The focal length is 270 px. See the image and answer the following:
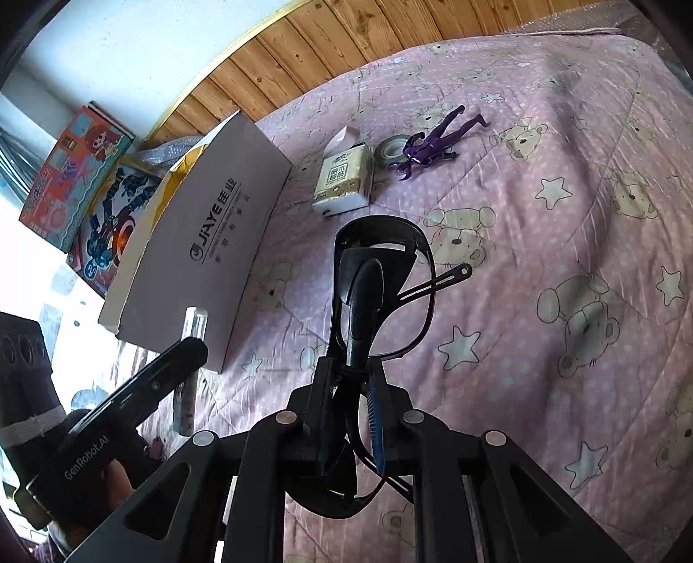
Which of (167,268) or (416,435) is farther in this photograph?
(167,268)

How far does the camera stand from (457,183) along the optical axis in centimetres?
20.9

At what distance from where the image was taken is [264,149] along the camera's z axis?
0.315 m

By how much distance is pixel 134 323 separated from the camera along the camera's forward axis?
18.2 centimetres

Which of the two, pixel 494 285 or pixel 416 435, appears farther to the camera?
pixel 494 285

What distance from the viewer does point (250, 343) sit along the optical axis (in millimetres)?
255

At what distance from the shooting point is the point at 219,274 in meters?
0.266

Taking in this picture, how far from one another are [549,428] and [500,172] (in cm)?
19.5

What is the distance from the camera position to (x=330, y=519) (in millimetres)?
135

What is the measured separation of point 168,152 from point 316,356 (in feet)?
2.915

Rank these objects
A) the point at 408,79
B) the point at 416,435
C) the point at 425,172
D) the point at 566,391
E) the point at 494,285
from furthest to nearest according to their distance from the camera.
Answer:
1. the point at 408,79
2. the point at 425,172
3. the point at 494,285
4. the point at 566,391
5. the point at 416,435

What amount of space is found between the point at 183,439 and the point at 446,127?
1.527 feet

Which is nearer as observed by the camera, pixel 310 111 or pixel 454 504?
pixel 454 504

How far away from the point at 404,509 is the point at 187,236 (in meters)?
0.287

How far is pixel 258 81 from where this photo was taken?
1.722ft

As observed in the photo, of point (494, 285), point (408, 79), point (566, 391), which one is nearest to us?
point (566, 391)

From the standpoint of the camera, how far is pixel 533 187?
165 millimetres

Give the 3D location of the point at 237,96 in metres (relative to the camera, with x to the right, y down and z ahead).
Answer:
(-0.294, -0.505, 0.567)

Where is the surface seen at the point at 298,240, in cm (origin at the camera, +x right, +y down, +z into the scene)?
(-5.0, -4.3, 27.9)

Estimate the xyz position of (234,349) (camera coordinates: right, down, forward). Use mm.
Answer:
(-121, 72, 268)

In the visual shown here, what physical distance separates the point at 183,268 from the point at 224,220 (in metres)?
0.071

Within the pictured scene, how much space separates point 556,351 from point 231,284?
0.974 feet

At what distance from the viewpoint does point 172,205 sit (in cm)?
21.4
